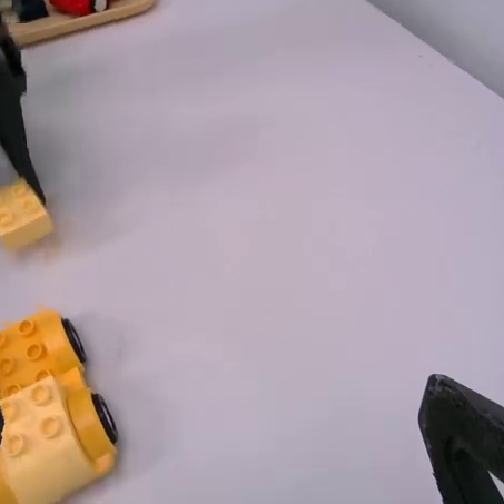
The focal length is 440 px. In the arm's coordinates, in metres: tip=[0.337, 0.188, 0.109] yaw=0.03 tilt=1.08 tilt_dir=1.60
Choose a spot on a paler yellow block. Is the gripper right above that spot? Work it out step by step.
Paler yellow block: at (18, 217)
Spot straight below the gripper: (212, 489)
Gap right in the picture ≈ -0.116 m
Gap up in the picture ≈ 0.142 m
Picture right, in the arm's axes = (cos(yaw), sin(yaw)) = (cos(0.03), sin(0.03)) = (1.000, 0.030)
Picture up, in the arm's axes = (-sin(yaw), cos(yaw)) = (-0.030, 1.000)
Move = gap right × picture right + gap up × picture up = -0.116 × (1.000, 0.030) + 0.142 × (-0.030, 1.000) = (-0.120, 0.139) m
Target = tip + move = (0.337, 0.188) + (-0.120, 0.139) = (0.217, 0.327) m
Length of the move = √((-0.120)² + 0.139²) = 0.184 m
Lined up (within 0.02 m)? 0.184 ≥ 0.02, so no
